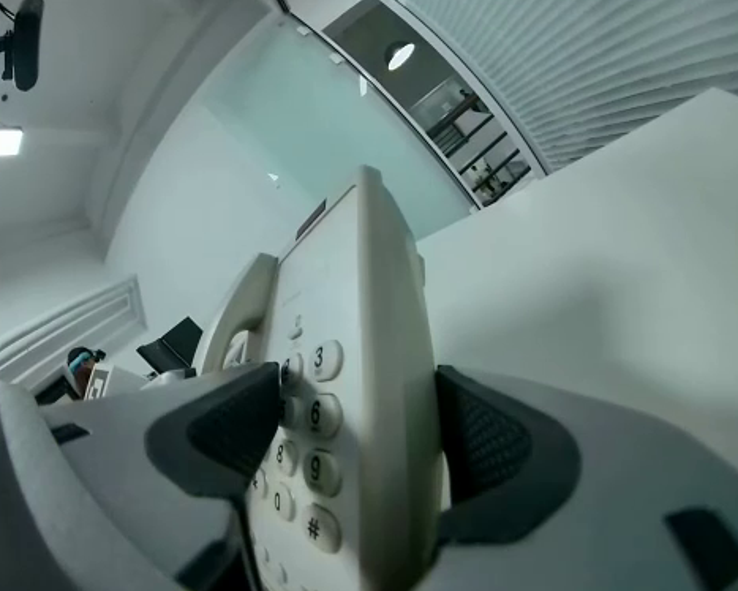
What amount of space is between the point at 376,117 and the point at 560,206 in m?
1.287

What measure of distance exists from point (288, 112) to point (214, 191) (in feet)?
2.379

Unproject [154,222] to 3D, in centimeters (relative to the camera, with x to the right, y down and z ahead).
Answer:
(-170.4, -51.6, 142.5)

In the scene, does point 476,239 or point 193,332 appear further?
point 193,332

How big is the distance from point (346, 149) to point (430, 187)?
546 millimetres

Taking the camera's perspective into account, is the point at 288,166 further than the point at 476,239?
Yes

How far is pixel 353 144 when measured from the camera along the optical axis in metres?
1.192

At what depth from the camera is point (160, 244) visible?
59.17 inches

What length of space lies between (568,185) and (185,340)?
2032 millimetres

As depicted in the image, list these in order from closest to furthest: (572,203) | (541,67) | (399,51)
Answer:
1. (572,203)
2. (541,67)
3. (399,51)

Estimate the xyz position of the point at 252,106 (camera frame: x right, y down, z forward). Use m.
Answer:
(-0.719, -1.127, 1.076)

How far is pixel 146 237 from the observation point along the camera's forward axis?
1486mm

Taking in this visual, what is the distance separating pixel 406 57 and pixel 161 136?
9.033ft

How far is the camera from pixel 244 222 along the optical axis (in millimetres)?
1410

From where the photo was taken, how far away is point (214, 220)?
140.8 cm

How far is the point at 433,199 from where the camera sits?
1.325 metres

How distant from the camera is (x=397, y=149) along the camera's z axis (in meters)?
1.203

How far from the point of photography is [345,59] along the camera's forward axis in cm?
96.1

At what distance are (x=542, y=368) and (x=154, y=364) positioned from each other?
62.17 inches

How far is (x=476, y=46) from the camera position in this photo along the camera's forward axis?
13.65 inches

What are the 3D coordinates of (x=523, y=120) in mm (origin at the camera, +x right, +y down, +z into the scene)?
(412, -434, 454)

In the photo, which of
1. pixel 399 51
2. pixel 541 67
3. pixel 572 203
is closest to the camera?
pixel 572 203

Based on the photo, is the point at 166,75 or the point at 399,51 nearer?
the point at 166,75
